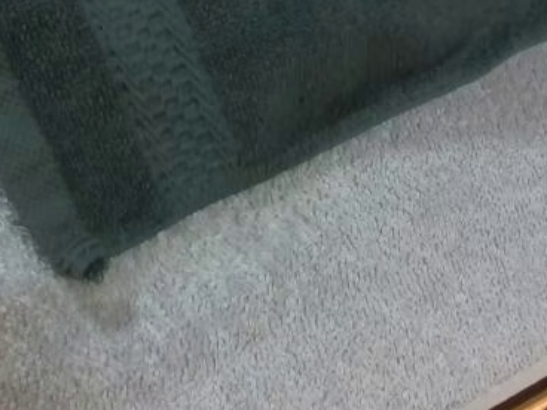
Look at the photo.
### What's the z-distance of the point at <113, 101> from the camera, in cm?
around 28.5 cm

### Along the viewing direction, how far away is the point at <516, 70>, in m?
around 0.350 m

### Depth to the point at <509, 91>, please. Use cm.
around 34.9 cm

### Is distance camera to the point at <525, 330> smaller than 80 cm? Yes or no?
yes

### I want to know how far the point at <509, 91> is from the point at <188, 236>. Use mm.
around 139 mm

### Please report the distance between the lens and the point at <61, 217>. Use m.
around 0.277 m

